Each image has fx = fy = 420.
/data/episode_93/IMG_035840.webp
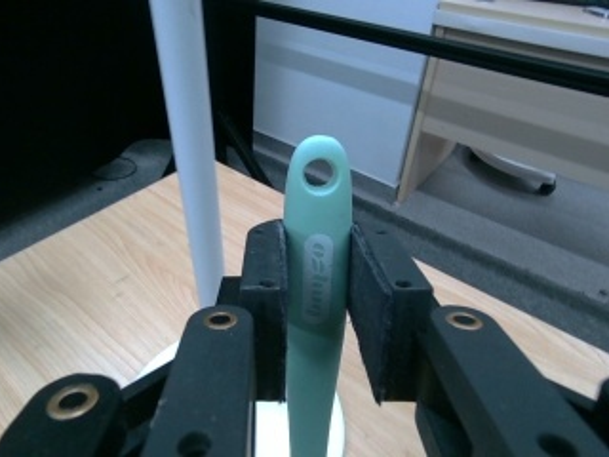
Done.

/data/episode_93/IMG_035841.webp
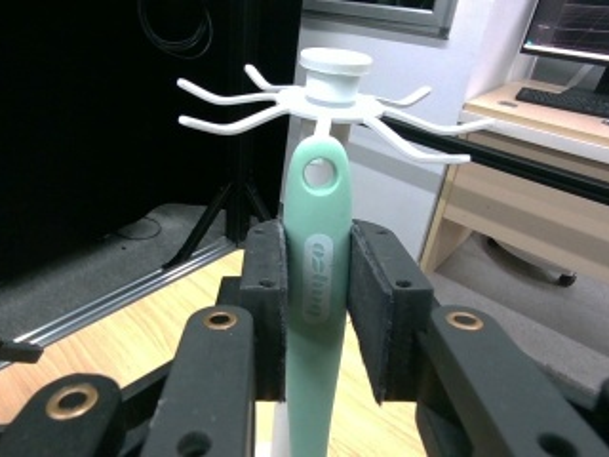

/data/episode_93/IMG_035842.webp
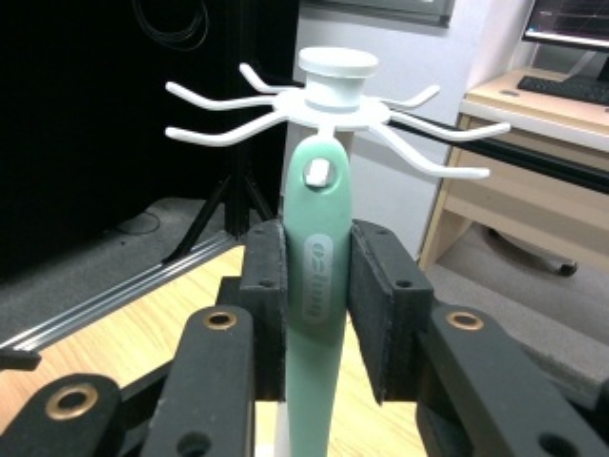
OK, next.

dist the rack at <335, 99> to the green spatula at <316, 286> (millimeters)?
60
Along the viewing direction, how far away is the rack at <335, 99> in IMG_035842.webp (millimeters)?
132
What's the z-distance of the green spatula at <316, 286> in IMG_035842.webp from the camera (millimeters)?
110
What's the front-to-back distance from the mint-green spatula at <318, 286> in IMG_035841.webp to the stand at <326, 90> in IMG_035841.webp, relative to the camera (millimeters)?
32
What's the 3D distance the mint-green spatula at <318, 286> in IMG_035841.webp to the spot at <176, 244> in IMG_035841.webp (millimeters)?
1768
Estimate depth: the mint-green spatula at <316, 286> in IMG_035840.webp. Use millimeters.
108
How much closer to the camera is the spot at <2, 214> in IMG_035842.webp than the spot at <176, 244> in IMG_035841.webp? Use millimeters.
508
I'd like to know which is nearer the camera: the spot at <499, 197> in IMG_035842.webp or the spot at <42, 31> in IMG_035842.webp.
spot at <42, 31> in IMG_035842.webp
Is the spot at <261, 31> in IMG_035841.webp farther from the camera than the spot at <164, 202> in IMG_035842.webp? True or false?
False
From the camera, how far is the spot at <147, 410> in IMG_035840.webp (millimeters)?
64
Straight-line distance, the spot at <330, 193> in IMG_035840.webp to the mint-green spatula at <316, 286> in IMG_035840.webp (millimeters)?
26
